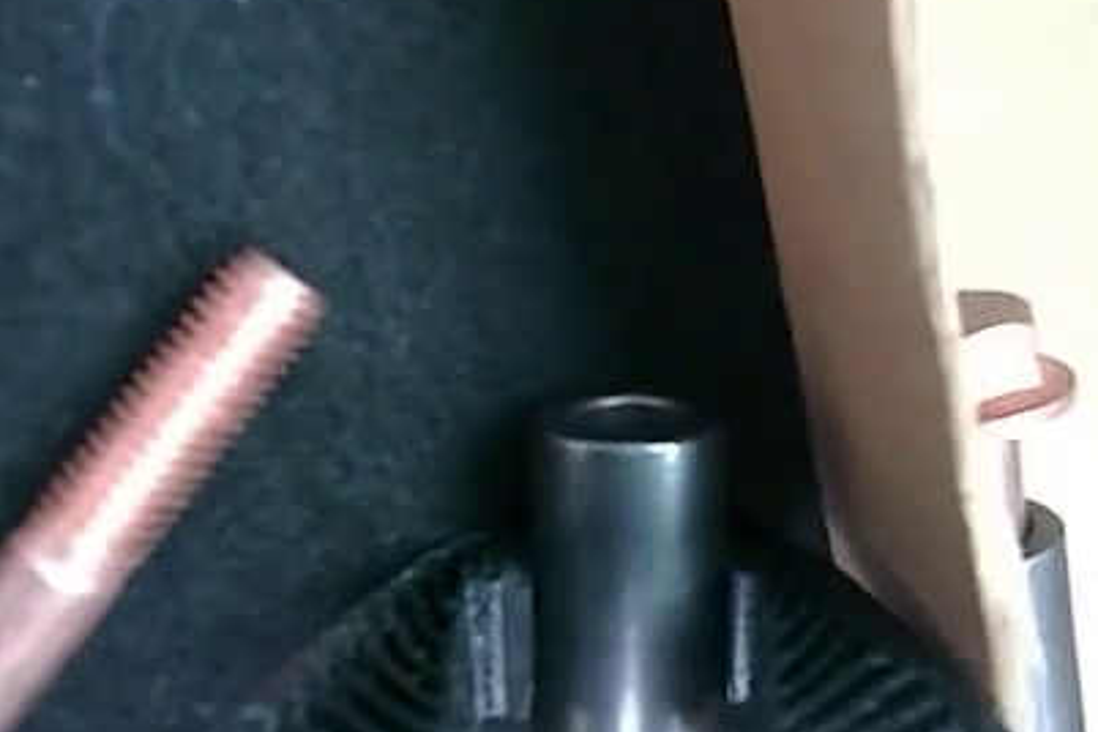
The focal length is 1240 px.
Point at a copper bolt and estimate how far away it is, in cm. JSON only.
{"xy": [77, 520], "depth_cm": 11.2}
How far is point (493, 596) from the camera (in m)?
0.11
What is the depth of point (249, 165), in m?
0.12
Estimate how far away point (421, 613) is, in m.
0.11
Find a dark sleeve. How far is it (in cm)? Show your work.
Position in the image: (624, 520)
Edge pixels: (537, 603), (728, 600)
Apparent size = sqrt((728 - 537)^2 + (603 - 600)^2) = 191 px
True size ≈ 1.8 cm
Distance from the camera = focal length * true size / apparent size = 1240 * 1.8 / 191 = 11.7 cm
